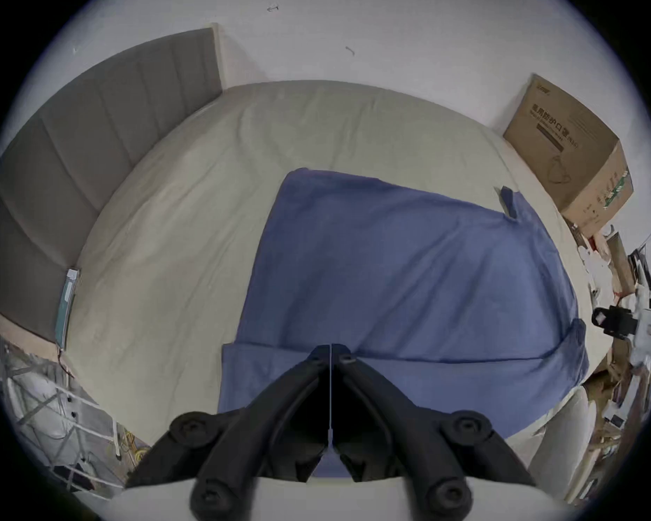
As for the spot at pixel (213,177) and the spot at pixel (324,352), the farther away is the spot at pixel (213,177).
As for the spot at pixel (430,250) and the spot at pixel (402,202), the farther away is the spot at pixel (402,202).
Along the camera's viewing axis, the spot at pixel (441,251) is 23.9 centimetres out.
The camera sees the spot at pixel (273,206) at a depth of 25.6 centimetres.
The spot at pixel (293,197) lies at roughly 26.6 centimetres from the camera.
